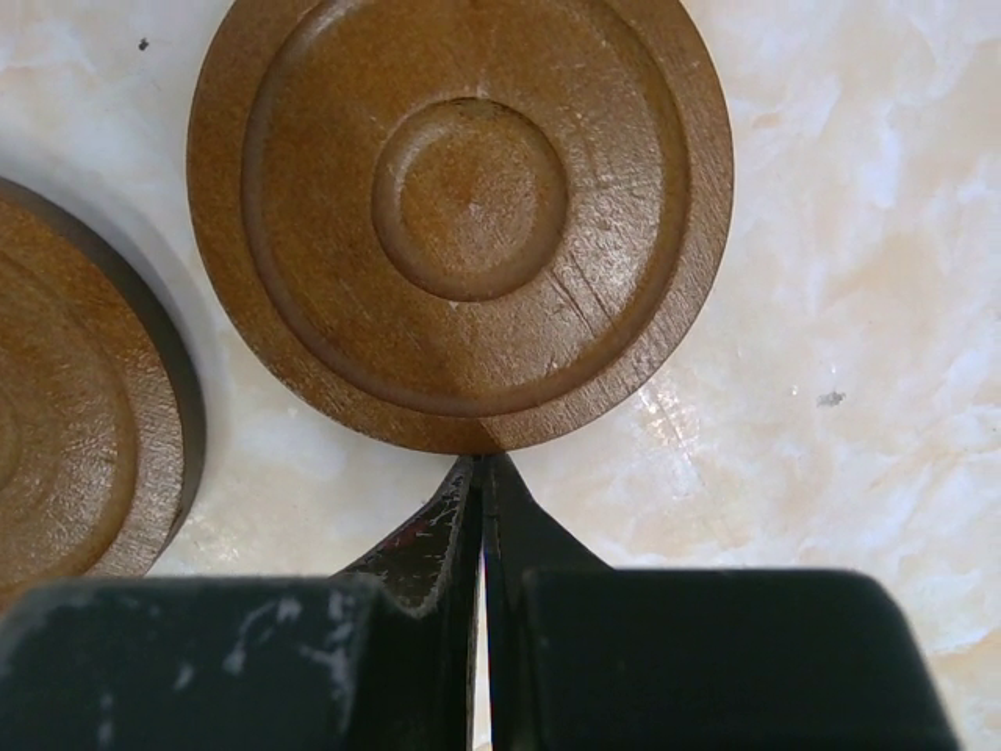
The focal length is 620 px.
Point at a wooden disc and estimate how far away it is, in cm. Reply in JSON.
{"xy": [460, 202], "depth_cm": 12.7}
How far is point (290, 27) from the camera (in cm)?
11.2
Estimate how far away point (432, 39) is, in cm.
11.7
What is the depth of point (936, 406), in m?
0.160
